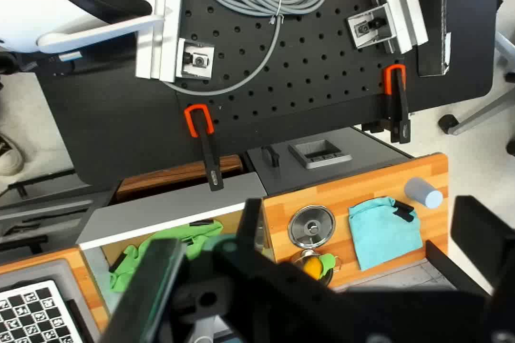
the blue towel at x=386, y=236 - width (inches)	6.0
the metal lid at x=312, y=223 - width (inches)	3.7
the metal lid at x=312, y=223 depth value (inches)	27.8
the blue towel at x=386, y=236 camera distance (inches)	29.9
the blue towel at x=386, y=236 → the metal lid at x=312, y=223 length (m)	0.176
